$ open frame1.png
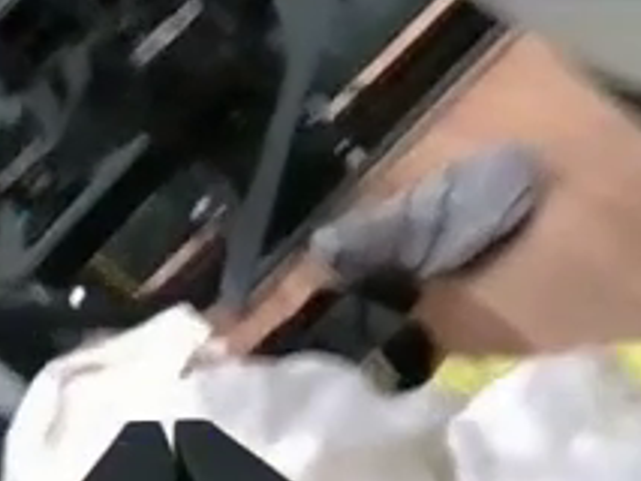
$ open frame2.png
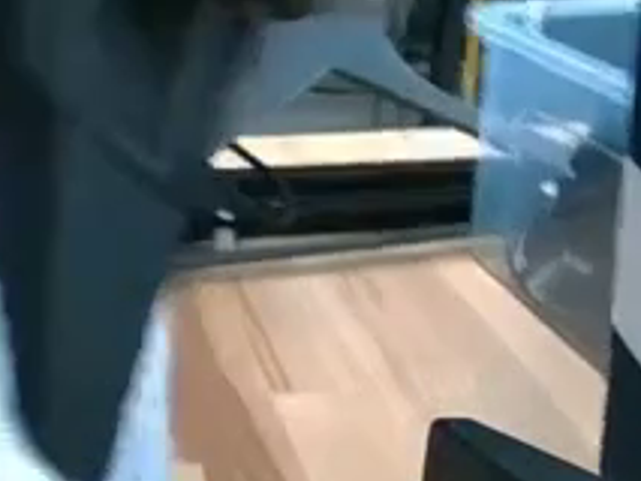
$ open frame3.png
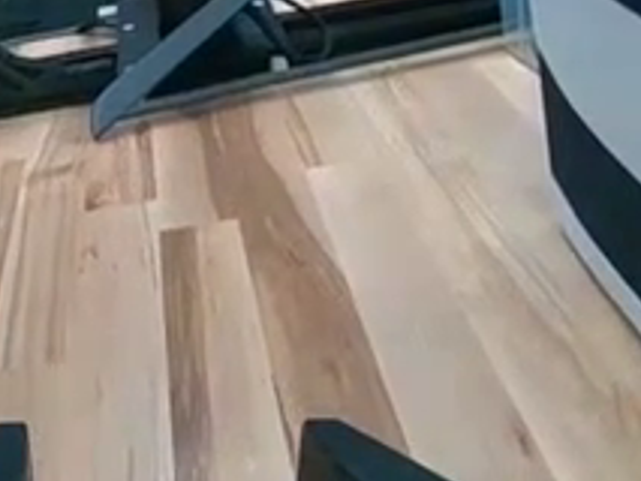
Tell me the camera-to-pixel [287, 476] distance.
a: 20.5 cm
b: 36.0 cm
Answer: b
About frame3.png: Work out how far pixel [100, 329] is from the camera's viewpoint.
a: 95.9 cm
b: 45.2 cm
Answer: b
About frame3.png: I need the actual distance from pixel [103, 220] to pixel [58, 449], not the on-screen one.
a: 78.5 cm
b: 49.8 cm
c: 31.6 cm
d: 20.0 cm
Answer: d
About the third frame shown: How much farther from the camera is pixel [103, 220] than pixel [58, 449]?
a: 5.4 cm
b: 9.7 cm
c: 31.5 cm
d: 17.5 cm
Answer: d
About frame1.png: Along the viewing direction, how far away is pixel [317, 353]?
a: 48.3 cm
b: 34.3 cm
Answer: a
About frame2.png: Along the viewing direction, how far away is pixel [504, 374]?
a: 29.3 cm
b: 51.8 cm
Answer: b
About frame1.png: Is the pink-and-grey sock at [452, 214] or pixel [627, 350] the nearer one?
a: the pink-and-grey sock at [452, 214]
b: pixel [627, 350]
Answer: b
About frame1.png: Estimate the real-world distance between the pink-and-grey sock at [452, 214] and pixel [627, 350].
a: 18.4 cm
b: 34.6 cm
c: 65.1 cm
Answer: a
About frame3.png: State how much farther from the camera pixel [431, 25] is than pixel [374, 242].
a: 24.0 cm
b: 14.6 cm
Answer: a
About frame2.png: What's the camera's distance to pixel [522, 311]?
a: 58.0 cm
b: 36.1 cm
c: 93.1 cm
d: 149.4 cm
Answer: a
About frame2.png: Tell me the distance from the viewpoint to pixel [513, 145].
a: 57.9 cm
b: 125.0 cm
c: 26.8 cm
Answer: a
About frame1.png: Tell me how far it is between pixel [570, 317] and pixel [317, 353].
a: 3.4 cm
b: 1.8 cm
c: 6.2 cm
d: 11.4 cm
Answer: d
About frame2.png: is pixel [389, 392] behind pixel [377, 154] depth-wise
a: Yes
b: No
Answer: b
